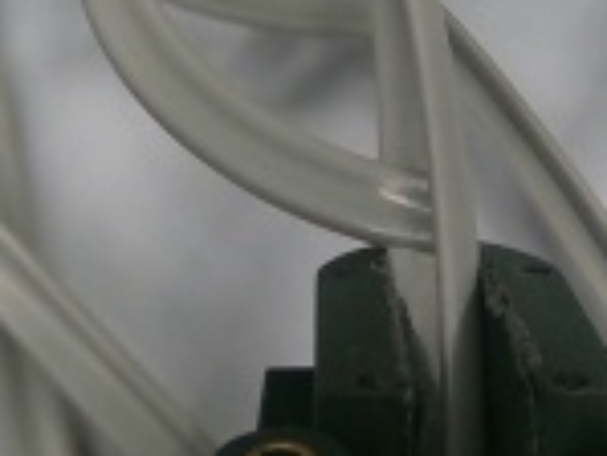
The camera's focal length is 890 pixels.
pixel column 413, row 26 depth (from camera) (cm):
10.1
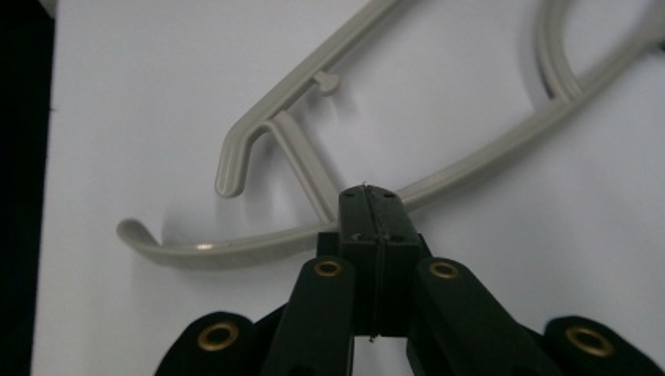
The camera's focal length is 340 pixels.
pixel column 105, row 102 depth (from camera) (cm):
16.9
